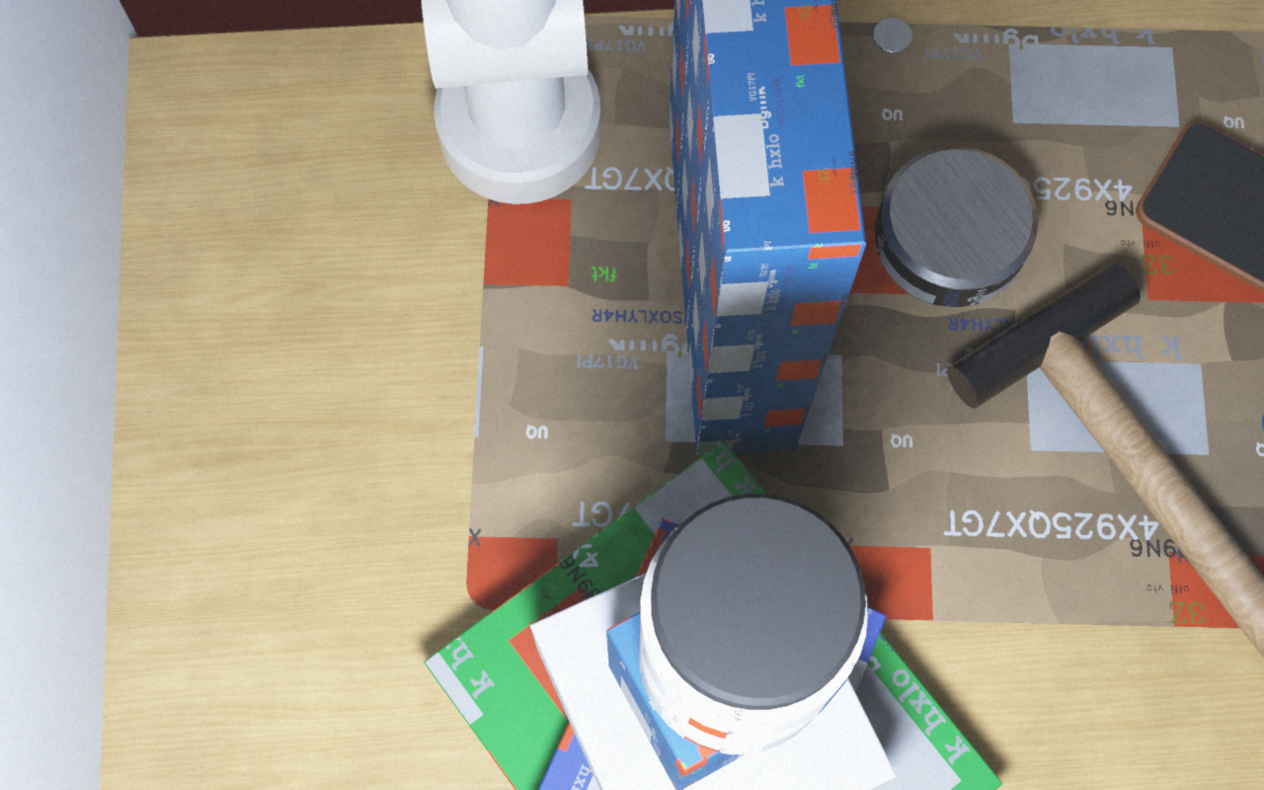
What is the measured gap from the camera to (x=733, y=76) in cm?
64.6

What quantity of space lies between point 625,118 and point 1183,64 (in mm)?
327

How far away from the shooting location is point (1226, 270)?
3.005 feet

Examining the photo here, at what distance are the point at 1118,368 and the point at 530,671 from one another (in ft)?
1.186

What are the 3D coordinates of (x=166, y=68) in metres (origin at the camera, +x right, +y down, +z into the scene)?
(-0.271, -0.190, 0.959)

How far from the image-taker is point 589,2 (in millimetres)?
1703

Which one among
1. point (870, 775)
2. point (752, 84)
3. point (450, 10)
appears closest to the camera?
point (752, 84)

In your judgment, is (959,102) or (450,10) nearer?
(450,10)

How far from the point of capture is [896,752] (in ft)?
2.616

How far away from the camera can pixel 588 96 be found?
914mm

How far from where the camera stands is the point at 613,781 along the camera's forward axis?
0.706 metres

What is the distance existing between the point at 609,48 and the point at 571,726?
40.4 centimetres

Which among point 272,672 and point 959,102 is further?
point 959,102

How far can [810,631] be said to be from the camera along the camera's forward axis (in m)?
0.518

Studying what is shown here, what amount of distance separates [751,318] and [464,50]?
21.3cm

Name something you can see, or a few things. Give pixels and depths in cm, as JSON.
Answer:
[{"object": "jar", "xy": [750, 622], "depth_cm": 51.8}, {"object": "coin", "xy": [893, 36], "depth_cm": 96.4}]

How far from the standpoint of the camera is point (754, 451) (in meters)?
0.882

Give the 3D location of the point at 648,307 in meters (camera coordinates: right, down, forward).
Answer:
(0.009, -0.048, 0.912)
